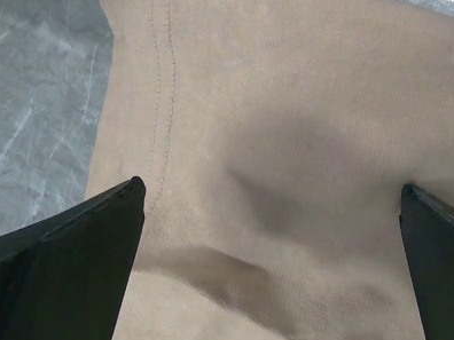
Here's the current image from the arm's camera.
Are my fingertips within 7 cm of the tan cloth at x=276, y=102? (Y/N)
Y
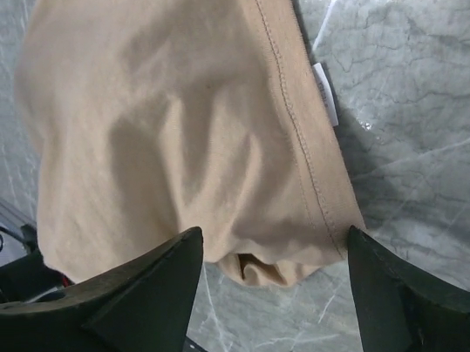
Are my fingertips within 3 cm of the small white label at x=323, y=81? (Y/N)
N
